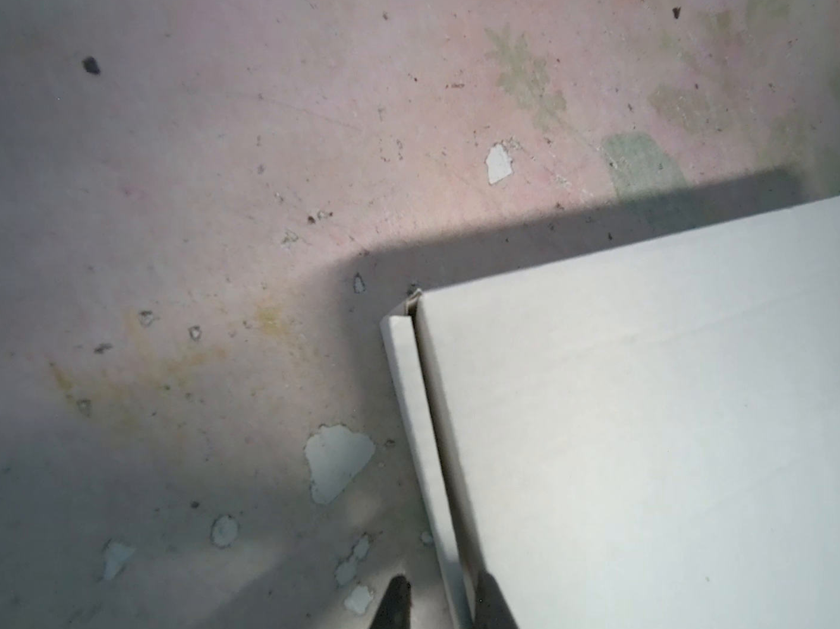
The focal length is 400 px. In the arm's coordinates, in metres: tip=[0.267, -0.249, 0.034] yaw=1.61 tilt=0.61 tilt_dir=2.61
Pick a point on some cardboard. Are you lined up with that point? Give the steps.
Cardboard: at (664, 404)
Where the gripper would land if lowered straight down: (402, 549)
Gap right in the picture ≈ 0.070 m
Gap up in the picture ≈ 0.040 m
Picture right, in the arm's axes = (cos(yaw), sin(yaw)) = (cos(1.61), sin(1.61)) = (-0.039, 0.999)
Picture up, in the arm's axes = (-sin(yaw), cos(yaw)) = (-0.999, -0.039)
Move = gap right · picture right + gap up · picture up = 0.070 · (-0.039, 0.999) + 0.040 · (-0.999, -0.039) = (-0.043, 0.068) m
Goal = tip + move = (0.267, -0.249) + (-0.043, 0.068) = (0.224, -0.181) m
Length of the move = √((-0.043)² + 0.068²) = 0.080 m
Lined up (within 0.02 m)? 0.080 ≥ 0.02, so no
